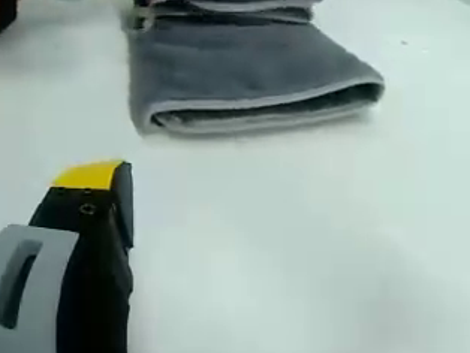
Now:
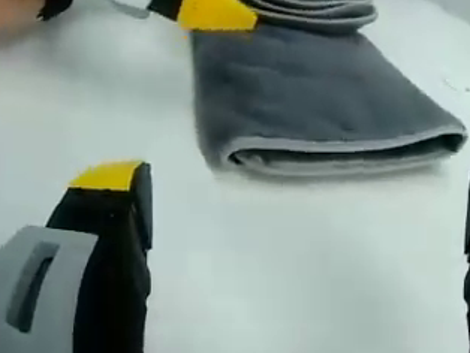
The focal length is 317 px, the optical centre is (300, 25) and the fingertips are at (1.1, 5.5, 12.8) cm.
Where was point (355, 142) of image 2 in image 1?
[262, 98]
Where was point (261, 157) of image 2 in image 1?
[179, 118]
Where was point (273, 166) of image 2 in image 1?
[190, 125]
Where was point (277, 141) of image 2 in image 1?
[191, 102]
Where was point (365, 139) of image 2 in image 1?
[273, 95]
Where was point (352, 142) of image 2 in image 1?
[259, 99]
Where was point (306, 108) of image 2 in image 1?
[219, 72]
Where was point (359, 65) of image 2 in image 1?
[283, 30]
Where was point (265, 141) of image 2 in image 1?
[180, 103]
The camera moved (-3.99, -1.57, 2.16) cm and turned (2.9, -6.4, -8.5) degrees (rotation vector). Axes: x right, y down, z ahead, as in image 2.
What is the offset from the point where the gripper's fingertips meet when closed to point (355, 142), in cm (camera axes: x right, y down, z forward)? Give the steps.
Match in image 1: (262, 98)
Lens distortion: small
Corrected for the turn = (262, 98) rotated by (-2.9, 6.4, 8.5) degrees = (286, 110)
Disparity in x = 286 - 355 = -69 px
Pixels from centre = 286 - 300 = -14 px
Depth = (focal length × move right - pixels from centre × move ahead) / disparity = (317 × (-3.99) - (-14) × 2.16) / (-69) = (-1264.83 - (-30.24)) / (-69) = -1234.59 / (-69) = 17.9 cm
Right of the camera ≈ 3.3 cm
Down from the camera ≈ 7.0 cm
From the fingertips = (right, down, depth) - fingertips = (3.3, 7.0, 17.9) - (1.1, 5.5, 12.8) = (2.2, 1.5, 5.1) cm
Is that point where the fingertips would close? no
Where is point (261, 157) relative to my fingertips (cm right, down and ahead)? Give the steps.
Match in image 1: (179, 118)
Lens distortion: too large to triangulate
Estimated depth ≈ 16.3 cm
Right of the camera ≈ -2.1 cm
Down from the camera ≈ 7.3 cm
From the fingertips = (right, down, depth) - fingertips = (-2.1, 7.3, 16.3) - (1.1, 5.5, 12.8) = (-3.2, 1.8, 3.5) cm
Is that point where the fingertips would close? no
